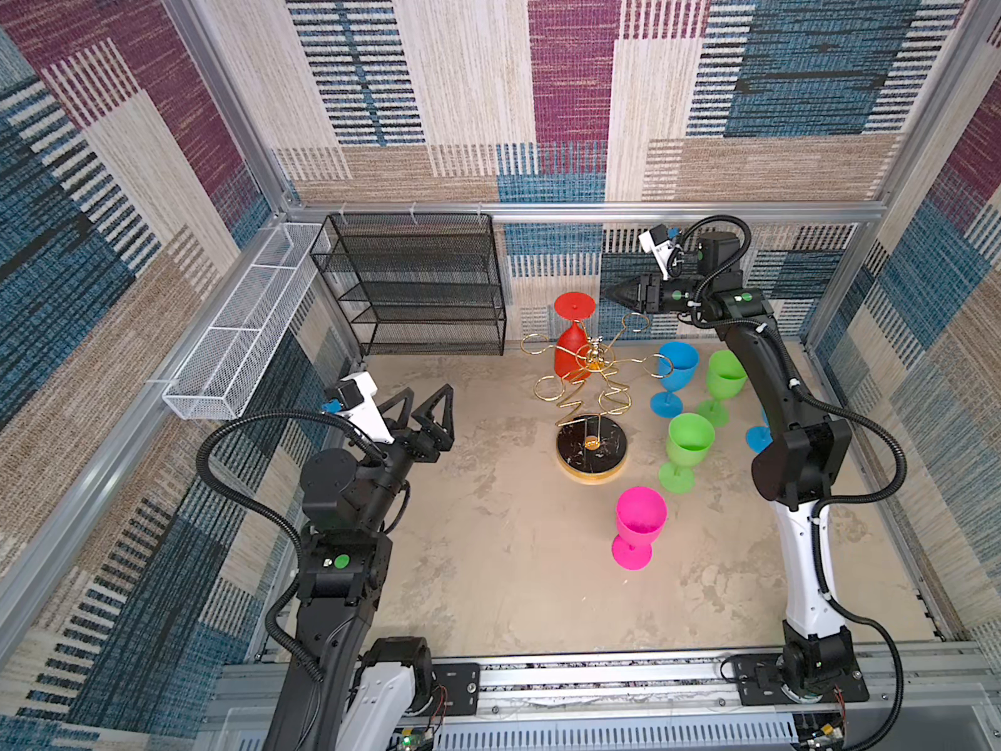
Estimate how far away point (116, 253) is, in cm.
60.3
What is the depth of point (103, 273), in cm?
58.4
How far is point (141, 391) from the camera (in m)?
0.634
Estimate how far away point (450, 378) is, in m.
1.165
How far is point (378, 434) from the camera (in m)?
0.579
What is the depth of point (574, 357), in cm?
80.2
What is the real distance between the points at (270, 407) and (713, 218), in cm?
87.9
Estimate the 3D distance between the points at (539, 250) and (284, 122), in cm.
51.5
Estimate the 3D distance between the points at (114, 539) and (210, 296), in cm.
37.6
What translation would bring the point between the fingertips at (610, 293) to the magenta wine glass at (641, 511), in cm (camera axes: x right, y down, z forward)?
4.6, 37.7, -6.0
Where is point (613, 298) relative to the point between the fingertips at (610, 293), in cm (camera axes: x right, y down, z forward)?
0.1, 1.5, -3.5
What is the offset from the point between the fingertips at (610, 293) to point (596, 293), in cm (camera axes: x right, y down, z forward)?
-2.4, -0.7, 3.2
